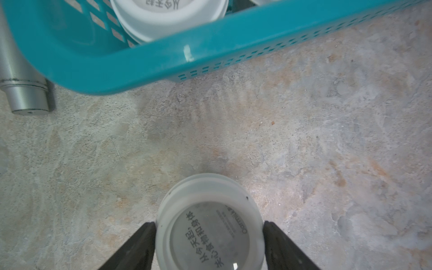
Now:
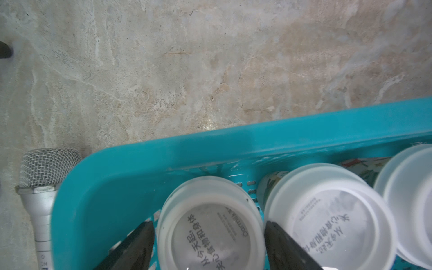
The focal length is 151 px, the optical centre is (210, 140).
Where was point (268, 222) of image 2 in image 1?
on the gripper
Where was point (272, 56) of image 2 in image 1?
out of view
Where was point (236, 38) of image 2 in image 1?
out of view
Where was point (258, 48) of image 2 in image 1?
out of view
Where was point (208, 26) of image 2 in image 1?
out of view
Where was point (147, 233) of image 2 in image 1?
on the gripper
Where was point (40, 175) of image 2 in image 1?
out of view
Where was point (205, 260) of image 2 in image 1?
moved
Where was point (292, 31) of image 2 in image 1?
out of view
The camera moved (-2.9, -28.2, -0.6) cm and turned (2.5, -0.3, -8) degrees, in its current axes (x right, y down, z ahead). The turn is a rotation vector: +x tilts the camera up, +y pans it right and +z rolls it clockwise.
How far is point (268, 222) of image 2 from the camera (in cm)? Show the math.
Same point in image 1: it moves with the camera, so can't triangulate
Depth by eye ≈ 9.1 cm
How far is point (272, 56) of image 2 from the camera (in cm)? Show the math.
Same point in image 1: out of view, so can't triangulate
Depth by eye ≈ 16.6 cm
